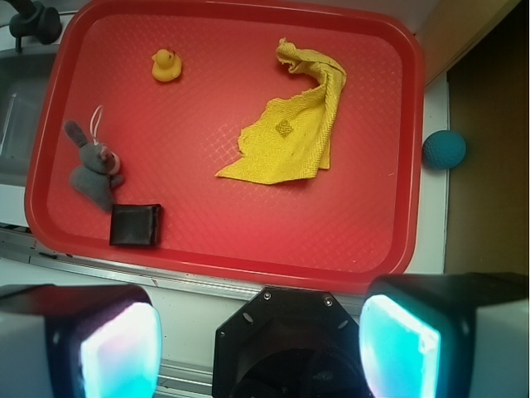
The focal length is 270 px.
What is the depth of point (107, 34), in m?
0.314
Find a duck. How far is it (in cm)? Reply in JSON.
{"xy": [168, 64], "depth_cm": 29.7}
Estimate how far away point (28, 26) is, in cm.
30.6
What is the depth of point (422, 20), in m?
0.292
